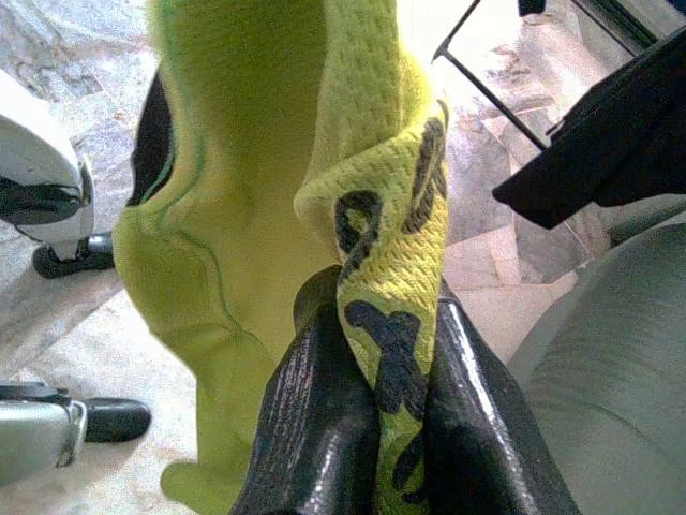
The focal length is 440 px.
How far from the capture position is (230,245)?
0.353 ft

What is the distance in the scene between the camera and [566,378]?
0.554 meters

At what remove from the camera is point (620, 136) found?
56.0 cm

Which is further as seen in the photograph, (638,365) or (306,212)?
(638,365)

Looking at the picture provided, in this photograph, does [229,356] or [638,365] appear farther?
[638,365]

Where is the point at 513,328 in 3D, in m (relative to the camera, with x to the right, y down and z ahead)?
(0.368, 0.163, 0.928)

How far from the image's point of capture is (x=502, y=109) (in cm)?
111.2

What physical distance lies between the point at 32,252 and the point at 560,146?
869 millimetres

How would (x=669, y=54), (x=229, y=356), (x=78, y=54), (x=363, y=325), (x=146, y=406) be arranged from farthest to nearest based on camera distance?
(x=78, y=54)
(x=146, y=406)
(x=669, y=54)
(x=229, y=356)
(x=363, y=325)

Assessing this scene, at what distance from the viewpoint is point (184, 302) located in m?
0.119

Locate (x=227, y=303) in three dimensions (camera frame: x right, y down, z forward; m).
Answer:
(-0.033, 0.014, 0.122)

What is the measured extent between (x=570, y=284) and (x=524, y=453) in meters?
1.081

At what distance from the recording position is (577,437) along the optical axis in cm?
47.1

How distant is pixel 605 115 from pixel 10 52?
1.078 meters

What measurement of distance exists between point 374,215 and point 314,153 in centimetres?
1.4

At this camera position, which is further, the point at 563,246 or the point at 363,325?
the point at 563,246

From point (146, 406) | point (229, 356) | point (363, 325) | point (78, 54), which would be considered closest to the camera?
point (363, 325)

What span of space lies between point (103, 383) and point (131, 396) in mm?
50

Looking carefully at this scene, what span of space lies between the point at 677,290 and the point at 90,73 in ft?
3.657

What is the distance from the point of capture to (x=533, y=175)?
0.644 m

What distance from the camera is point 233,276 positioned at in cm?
11.5

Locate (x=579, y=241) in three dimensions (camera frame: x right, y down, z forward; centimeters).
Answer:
(57.9, -2.8, 105.3)

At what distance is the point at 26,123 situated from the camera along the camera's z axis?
367mm
